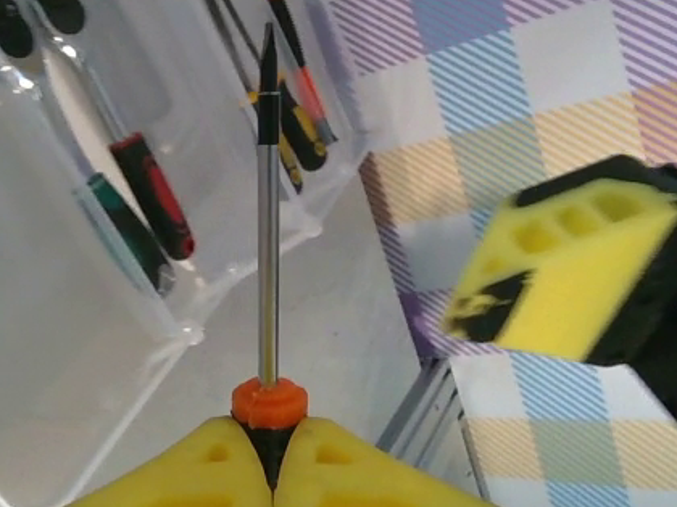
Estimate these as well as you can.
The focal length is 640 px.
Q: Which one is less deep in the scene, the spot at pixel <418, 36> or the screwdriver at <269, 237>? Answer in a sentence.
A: It looks like the screwdriver at <269, 237> is nearer.
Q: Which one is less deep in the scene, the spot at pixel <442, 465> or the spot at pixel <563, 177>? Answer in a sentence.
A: It looks like the spot at pixel <563, 177> is nearer.
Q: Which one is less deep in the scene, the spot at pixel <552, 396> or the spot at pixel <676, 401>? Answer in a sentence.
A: It looks like the spot at pixel <676, 401> is nearer.
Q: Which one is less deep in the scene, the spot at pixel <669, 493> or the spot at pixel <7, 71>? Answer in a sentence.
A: It looks like the spot at pixel <7, 71> is nearer.
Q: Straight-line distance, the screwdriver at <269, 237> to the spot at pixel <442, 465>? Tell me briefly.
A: Around 70.7 centimetres.
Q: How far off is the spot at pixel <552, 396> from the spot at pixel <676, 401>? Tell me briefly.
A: ~59.1 centimetres
